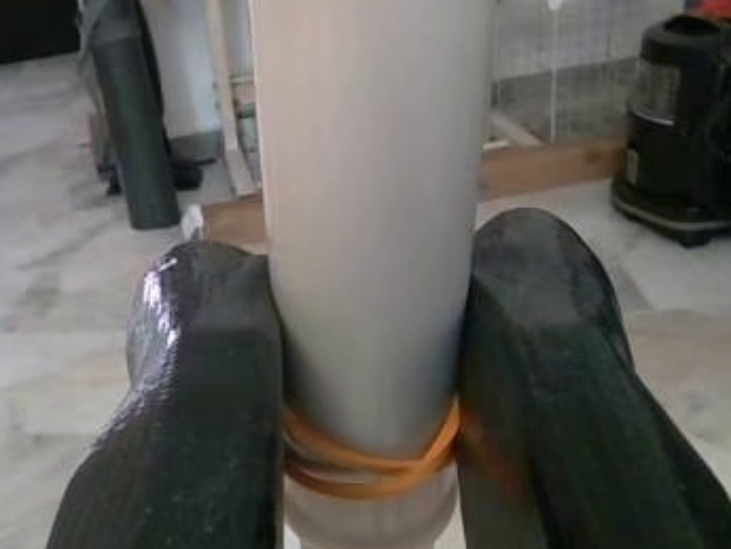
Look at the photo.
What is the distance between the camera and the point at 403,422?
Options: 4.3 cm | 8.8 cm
8.8 cm

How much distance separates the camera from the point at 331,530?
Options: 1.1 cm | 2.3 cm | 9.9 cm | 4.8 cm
9.9 cm

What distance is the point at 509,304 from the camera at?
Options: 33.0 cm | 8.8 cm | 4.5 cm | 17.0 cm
8.8 cm

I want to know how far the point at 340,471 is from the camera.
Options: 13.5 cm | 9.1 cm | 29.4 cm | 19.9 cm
9.1 cm

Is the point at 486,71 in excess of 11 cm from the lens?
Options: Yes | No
No

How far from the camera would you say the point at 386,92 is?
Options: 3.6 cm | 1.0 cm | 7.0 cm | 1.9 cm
7.0 cm

